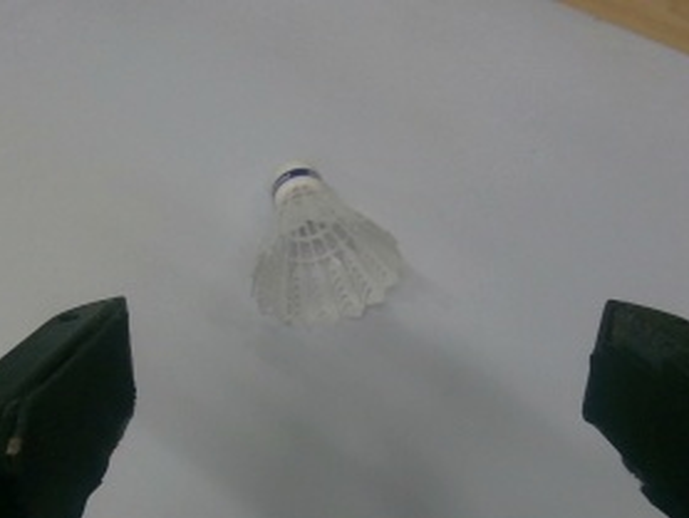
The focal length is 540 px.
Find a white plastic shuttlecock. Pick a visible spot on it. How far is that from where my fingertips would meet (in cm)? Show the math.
Where the fingertips would meet: pixel (346, 328), depth ~ 11.2 cm
White plastic shuttlecock: pixel (328, 263), depth ~ 26.2 cm
Forward = object depth - fingertip depth = 26.2 - 11.2 = 15.0 cm
Right of the fingertips ~ 0.3 cm
Down from the fingertips ~ -2.2 cm
Straight-line distance = sqrt(forward**2 + right**2 + down**2) = sqrt(15.0**2 + 0.3**2 + (-2.2)**2) = 15.2 cm
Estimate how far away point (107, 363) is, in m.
0.082
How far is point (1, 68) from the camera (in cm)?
31.4
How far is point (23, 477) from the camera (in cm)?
6.3
